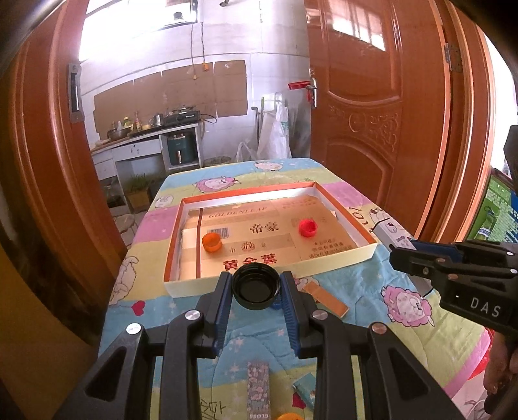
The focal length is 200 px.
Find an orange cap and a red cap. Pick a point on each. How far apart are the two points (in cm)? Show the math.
Orange cap: at (211, 242), depth ≈ 29.7 cm
Red cap: at (308, 226), depth ≈ 33.1 cm
Offset across the image ≈ 15.9 cm
Depth offset = 33.1 - 29.7 = 3.4 cm
Total distance = sqrt(offset across the image^2 + depth offset^2) = sqrt(15.9^2 + 3.4^2) = 16.3 cm
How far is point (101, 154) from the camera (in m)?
1.334
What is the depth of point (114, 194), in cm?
166.1
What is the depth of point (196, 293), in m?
0.233
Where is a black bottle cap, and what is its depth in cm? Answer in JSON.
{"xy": [256, 283], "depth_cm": 12.4}
